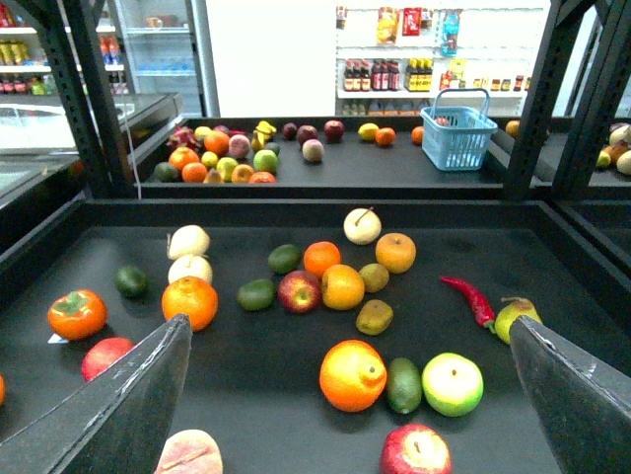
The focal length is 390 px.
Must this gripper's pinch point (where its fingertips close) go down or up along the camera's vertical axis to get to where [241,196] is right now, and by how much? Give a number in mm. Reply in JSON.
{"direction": "up", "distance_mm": 149}

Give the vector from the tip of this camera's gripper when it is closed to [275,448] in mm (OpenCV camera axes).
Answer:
(-60, 251, 416)

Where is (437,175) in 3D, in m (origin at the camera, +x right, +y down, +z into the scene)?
(0.411, -0.224, 1.319)

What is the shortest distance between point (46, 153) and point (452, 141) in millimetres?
1209

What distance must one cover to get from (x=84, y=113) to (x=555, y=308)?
1.08 meters

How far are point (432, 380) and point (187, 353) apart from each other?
517 mm

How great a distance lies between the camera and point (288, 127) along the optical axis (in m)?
1.65

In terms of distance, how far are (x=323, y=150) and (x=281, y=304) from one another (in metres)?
0.92

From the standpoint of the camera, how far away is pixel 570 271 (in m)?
0.83

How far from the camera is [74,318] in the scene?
0.65 metres

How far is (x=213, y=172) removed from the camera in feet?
3.88

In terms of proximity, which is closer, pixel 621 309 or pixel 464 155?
pixel 621 309

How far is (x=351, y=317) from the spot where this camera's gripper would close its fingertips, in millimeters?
631

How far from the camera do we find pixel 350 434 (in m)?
0.53

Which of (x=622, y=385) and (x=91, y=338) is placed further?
(x=91, y=338)

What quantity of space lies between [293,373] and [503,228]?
26.39 inches

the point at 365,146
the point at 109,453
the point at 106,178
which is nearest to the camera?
the point at 109,453

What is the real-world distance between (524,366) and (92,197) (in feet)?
3.65

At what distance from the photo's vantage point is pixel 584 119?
3.087ft

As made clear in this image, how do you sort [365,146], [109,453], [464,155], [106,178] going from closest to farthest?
[109,453]
[106,178]
[464,155]
[365,146]

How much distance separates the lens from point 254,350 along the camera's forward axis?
0.66 metres

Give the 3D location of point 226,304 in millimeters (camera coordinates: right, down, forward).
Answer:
(-171, 120, 756)

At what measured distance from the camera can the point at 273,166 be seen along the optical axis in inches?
51.74

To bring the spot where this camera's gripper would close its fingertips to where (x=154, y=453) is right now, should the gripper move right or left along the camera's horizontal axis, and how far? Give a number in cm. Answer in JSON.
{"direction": "left", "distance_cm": 4.2}

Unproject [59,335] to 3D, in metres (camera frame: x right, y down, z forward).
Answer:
(-0.430, 0.157, 0.655)

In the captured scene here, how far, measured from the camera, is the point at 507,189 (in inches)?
41.07

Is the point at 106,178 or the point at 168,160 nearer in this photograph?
the point at 106,178
